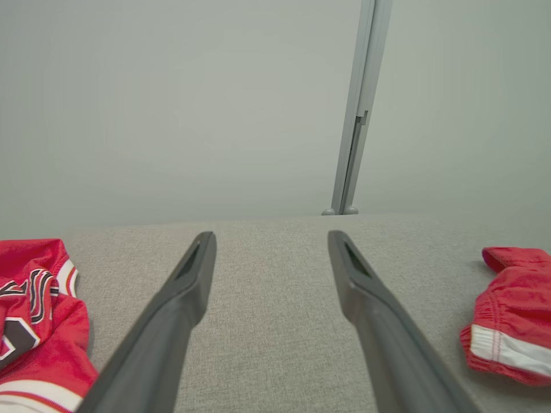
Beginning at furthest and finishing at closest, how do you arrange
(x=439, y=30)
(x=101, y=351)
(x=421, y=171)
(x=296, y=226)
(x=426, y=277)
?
1. (x=421, y=171)
2. (x=439, y=30)
3. (x=296, y=226)
4. (x=426, y=277)
5. (x=101, y=351)

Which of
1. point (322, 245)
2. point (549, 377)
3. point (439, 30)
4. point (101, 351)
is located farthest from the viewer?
point (439, 30)

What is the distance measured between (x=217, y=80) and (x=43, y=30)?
32.8 cm

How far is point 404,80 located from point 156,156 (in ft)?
2.030

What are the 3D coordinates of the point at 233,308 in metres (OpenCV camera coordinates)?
(-0.040, 0.099, 0.269)

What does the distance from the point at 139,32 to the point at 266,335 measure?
1.985ft

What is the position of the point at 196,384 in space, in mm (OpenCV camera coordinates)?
(-59, 132, 202)

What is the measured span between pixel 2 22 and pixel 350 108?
2.355 ft

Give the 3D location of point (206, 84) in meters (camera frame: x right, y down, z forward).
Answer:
(-0.147, -0.260, 0.614)

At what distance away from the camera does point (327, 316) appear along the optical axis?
261 millimetres

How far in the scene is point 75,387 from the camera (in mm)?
182

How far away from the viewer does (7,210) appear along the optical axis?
2.135 ft

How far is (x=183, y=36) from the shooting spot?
57.0 centimetres

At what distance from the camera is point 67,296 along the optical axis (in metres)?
0.247

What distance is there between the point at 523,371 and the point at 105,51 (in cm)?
75.8

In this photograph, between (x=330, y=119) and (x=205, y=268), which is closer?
(x=205, y=268)

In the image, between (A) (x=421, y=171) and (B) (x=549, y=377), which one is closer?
(B) (x=549, y=377)

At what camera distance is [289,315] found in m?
0.262

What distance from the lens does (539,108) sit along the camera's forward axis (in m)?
0.761

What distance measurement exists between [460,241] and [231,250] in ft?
1.083

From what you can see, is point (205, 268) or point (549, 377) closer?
point (205, 268)

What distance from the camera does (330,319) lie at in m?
0.259

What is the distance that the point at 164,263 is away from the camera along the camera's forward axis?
33.5cm
